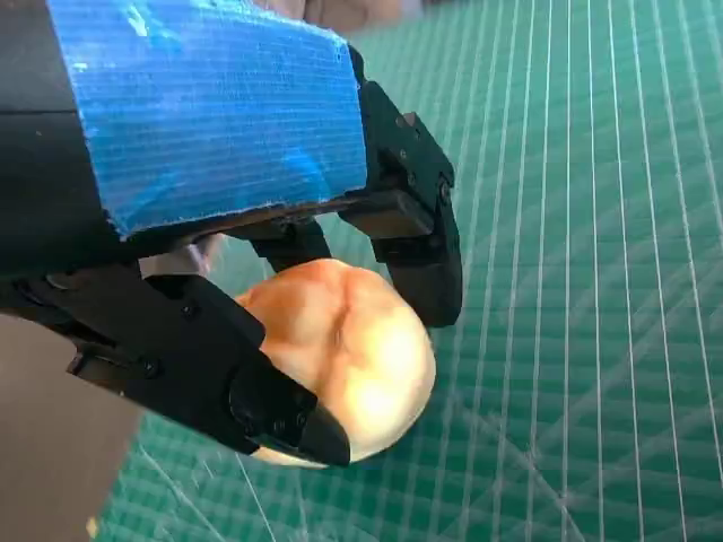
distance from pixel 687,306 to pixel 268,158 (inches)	6
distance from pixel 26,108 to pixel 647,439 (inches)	6
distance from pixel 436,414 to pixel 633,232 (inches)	4
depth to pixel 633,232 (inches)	6
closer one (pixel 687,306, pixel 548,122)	pixel 687,306
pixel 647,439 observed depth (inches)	5
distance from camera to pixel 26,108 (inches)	2
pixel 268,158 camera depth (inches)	3
